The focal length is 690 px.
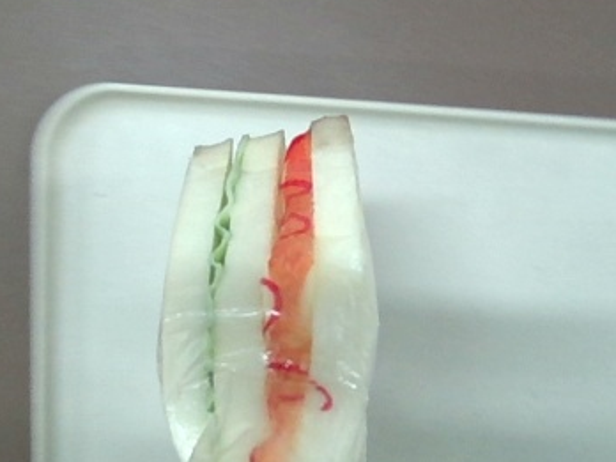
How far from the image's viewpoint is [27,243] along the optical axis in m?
0.316

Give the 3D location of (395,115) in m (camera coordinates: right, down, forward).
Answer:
(0.039, -0.050, 0.310)

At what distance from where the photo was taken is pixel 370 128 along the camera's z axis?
31.1 cm

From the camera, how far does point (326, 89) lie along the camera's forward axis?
0.310 meters

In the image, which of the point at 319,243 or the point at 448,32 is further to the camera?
the point at 448,32

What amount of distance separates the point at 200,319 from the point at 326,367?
0.032m

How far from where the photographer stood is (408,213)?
31.3 centimetres

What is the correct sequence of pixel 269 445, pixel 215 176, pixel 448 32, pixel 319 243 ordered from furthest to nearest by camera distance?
1. pixel 448 32
2. pixel 215 176
3. pixel 319 243
4. pixel 269 445

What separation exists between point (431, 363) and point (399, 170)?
91 mm

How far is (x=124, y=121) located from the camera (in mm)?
310

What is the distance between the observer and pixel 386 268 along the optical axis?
1.033 ft

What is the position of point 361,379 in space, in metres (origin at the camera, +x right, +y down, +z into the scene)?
(0.012, 0.032, 0.147)

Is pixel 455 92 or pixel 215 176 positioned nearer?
pixel 215 176

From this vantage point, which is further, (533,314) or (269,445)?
(533,314)

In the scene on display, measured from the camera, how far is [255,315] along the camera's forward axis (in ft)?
0.507

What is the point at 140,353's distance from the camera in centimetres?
31.8

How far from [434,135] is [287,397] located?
195mm

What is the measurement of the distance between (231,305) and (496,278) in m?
0.189

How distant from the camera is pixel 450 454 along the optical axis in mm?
321

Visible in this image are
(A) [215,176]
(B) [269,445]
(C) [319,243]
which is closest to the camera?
(B) [269,445]

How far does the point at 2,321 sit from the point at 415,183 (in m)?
0.202

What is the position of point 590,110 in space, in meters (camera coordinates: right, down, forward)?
(0.126, -0.053, 0.310)

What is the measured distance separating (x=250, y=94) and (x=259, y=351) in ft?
0.595
